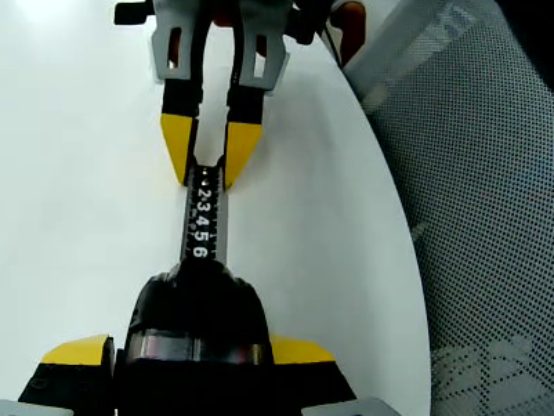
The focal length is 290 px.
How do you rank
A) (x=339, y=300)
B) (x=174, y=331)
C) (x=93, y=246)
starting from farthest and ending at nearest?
1. (x=339, y=300)
2. (x=93, y=246)
3. (x=174, y=331)

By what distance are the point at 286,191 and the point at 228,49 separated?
217 mm

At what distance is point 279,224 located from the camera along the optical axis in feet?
0.66

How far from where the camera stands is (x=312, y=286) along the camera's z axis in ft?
0.59

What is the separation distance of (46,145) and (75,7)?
39.9 cm

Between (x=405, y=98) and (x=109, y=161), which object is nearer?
(x=109, y=161)

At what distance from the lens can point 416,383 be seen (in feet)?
0.53

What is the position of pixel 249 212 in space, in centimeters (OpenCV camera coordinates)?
(-1.9, 0.3, 19.8)

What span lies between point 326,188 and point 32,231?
0.22 metres

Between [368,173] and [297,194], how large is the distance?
77 millimetres

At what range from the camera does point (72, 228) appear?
0.511ft

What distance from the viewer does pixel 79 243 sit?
0.499 feet

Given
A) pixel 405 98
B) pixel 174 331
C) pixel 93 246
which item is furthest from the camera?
pixel 405 98

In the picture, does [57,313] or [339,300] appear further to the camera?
[339,300]

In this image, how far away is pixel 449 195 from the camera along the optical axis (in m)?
0.24

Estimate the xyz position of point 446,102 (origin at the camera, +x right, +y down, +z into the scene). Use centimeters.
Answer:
(17.5, -9.7, 24.5)

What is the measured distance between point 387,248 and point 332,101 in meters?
0.17

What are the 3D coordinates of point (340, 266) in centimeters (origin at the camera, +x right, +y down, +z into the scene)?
(4.4, 3.9, 19.4)

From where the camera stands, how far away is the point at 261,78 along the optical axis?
165mm

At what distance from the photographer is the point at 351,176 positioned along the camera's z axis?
24.4 cm

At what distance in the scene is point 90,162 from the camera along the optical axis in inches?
7.31

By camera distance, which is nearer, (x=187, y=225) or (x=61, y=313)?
(x=61, y=313)

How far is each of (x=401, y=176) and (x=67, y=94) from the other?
1.151ft
